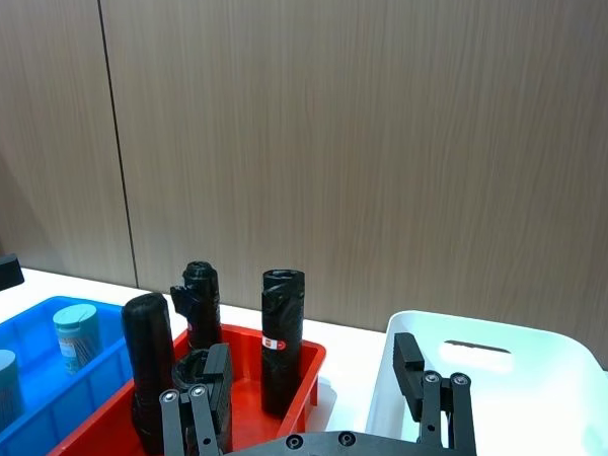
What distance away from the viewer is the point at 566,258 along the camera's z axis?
0.508 m

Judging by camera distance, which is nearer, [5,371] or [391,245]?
[5,371]

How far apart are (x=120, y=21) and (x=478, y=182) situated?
56.6 centimetres

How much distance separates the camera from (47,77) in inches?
25.74

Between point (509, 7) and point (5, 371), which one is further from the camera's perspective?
point (509, 7)

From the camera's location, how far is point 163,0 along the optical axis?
564mm

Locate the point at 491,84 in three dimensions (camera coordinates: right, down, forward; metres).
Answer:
(0.226, -0.172, 0.475)

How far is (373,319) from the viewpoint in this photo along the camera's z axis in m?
0.621

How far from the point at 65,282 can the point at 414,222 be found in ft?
2.153

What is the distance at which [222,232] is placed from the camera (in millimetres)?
652

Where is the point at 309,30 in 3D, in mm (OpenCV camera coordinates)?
(7, -259, 520)

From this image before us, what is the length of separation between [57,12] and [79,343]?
1.651 ft

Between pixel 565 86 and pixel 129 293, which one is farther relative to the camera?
pixel 129 293

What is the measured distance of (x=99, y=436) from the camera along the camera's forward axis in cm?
35.8

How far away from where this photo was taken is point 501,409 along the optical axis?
1.460 feet

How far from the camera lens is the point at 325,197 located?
582 millimetres

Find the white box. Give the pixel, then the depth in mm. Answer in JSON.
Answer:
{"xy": [486, 336], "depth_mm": 433}

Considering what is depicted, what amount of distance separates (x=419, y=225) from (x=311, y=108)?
0.720 feet
